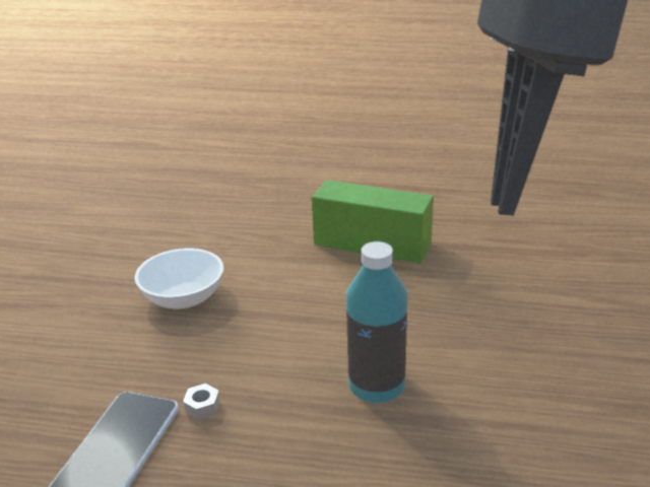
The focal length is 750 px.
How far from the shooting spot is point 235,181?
4.123ft

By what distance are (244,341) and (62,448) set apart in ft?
0.761

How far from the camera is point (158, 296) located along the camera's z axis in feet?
2.996

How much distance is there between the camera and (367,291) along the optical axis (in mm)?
735

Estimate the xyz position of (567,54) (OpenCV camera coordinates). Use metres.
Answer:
(0.119, -0.093, 0.366)

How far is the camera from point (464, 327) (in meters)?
0.900

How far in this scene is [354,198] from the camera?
102.5cm

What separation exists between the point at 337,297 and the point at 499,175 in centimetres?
52.8

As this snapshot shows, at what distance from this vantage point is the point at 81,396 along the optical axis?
0.824 meters

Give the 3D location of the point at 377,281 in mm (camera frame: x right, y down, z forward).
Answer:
(51, 37, 732)

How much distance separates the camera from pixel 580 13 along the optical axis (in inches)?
14.11

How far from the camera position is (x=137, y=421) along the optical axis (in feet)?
2.546
